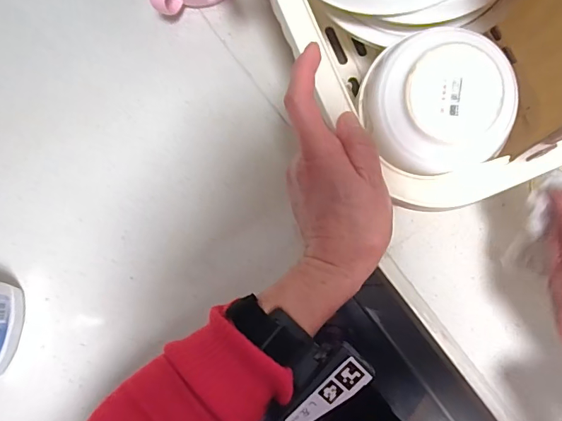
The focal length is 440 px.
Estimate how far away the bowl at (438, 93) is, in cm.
30.3
